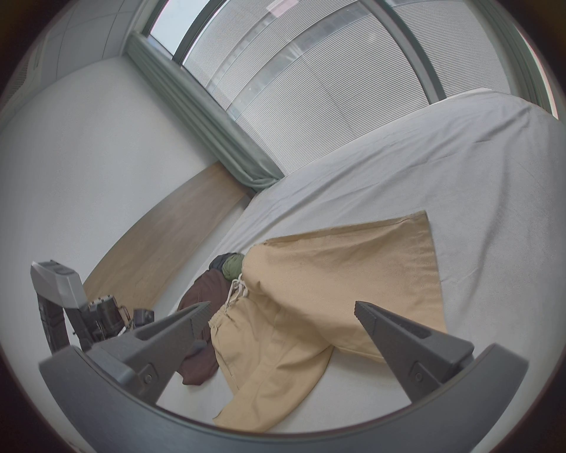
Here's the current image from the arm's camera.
Operator: camera to the surface at (163, 224) distance pls
Answer in a sentence.
Robot: Looking through the camera, the surface at (163, 224) is about 80.6 cm away.
Operator: How far does the surface at (362, 295) lie from the point of view of this shot? Tell me briefly.
Robot: The camera depth at the surface at (362, 295) is 19.8 cm.
Operator: Which is closer: the surface at (313, 149), the surface at (363, 132)? Answer in a sentence.
Robot: Measured from the camera, the closer of the surface at (313, 149) and the surface at (363, 132) is the surface at (363, 132).
Operator: Going by depth from the camera, is the surface at (216, 114) the nearer one relative to the surface at (395, 304)? Reply YES or NO.
Robot: NO
